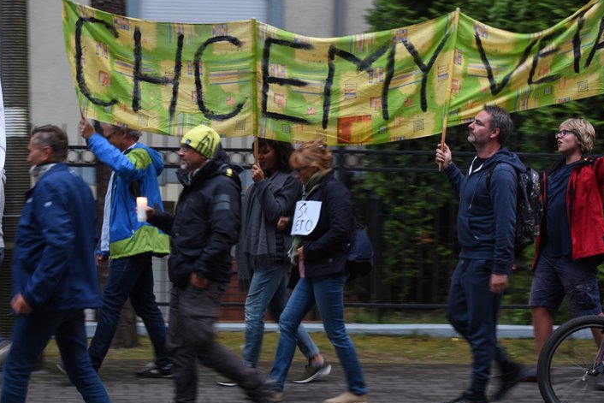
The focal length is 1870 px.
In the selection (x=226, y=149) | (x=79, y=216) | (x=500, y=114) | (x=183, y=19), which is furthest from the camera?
(x=183, y=19)

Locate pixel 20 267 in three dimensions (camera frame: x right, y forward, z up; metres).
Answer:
(-1.51, 9.99, -0.35)

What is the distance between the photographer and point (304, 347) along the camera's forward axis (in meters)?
14.2

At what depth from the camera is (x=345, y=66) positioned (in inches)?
567

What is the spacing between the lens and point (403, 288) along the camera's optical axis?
1849 centimetres

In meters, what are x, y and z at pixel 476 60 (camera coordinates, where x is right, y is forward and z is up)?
(1.33, 14.28, 1.08)

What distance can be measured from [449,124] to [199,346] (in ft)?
12.7

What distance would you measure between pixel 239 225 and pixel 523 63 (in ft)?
13.1

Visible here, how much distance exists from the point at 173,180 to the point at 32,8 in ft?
18.2

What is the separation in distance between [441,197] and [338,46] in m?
4.27

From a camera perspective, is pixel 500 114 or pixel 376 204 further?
pixel 376 204

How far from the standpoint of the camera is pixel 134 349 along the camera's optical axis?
16241mm

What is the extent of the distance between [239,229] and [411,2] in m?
8.37

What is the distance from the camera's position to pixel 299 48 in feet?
46.8

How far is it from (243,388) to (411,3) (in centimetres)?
856

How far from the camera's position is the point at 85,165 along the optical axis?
58.3 ft

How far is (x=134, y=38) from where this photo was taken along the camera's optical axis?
1399 cm

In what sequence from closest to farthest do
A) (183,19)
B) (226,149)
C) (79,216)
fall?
(79,216)
(226,149)
(183,19)

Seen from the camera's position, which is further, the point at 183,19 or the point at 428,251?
the point at 183,19

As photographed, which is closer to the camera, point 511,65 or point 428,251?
point 511,65

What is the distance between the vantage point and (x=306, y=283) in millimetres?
12734

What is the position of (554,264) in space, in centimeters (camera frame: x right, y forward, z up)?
(186, 1376, -47)

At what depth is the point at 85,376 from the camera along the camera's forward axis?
1016 cm
